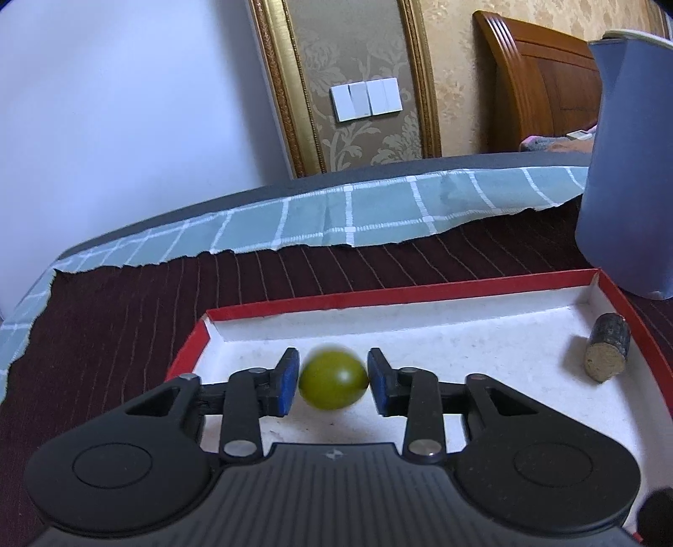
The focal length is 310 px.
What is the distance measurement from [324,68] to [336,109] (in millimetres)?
105

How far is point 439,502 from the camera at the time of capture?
0.142 feet

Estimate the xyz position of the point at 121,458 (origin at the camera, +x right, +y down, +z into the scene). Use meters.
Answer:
(-0.045, 0.038, 0.048)

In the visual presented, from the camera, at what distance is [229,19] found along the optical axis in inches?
21.10

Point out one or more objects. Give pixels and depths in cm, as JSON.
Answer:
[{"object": "red-rimmed white tray", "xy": [420, 290], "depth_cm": 20.7}, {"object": "round green fruit", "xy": [333, 381], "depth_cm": 12.8}, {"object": "dark maroon striped cloth", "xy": [126, 320], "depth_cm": 29.8}, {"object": "teal checked cloth", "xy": [336, 211], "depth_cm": 40.0}]

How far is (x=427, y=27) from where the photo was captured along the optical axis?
2.057 feet

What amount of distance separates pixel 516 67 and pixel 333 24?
54.1cm

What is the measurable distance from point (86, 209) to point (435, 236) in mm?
911

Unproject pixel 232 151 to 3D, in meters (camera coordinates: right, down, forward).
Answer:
(-0.259, -0.331, 0.740)

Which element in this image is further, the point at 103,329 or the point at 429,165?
the point at 429,165

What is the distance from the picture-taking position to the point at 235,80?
636mm

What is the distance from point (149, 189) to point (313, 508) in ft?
2.91

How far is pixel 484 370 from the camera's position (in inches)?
7.07

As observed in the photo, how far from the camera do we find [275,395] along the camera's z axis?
0.10m

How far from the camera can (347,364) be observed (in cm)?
13.3

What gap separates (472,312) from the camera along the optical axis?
210 millimetres

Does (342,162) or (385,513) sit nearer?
(385,513)

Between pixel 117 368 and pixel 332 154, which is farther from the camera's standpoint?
pixel 332 154
